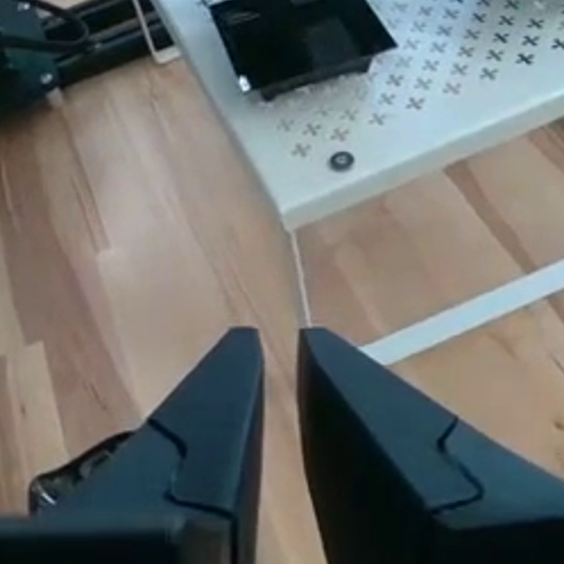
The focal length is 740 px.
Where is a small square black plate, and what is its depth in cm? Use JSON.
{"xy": [318, 46], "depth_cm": 30.7}
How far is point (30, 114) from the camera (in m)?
0.570
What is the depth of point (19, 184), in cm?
52.3
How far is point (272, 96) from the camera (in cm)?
29.9
